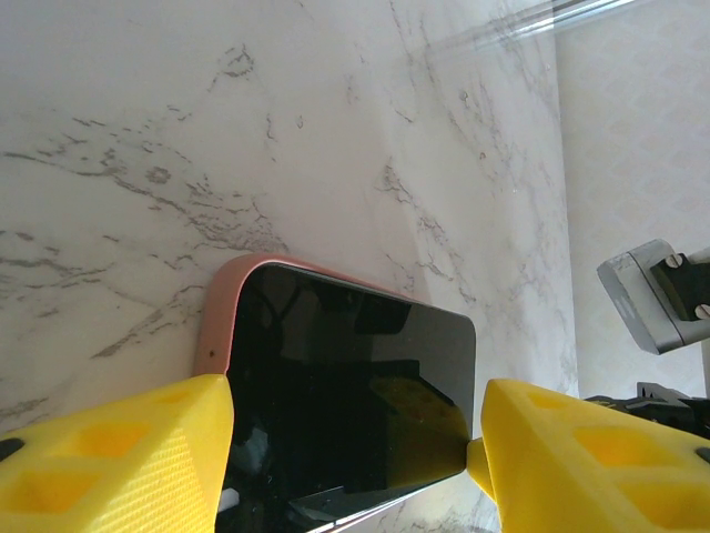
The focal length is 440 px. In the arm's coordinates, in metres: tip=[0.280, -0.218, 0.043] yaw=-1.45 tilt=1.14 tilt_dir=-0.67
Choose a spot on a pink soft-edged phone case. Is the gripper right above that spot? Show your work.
Pink soft-edged phone case: pixel (225, 288)
Where the gripper would land: (274, 391)
Error right in the image ≈ -0.014 m
Error up in the image ≈ 0.025 m
Image right, in the arm's axes = (cos(yaw), sin(yaw)) = (cos(-1.45), sin(-1.45)) = (0.121, -0.993)
Image up, in the arm's axes = (-sin(yaw), cos(yaw)) = (0.993, 0.121)
Move = error right × image right + error up × image up = -0.014 × (0.121, -0.993) + 0.025 × (0.993, 0.121) = (0.023, 0.017) m
Goal = tip + move = (0.280, -0.218) + (0.023, 0.017) = (0.303, -0.201) m
Length of the move = √(0.023² + 0.017²) = 0.029 m
Lined up (within 0.02 m)? 0.029 ≥ 0.02, so no
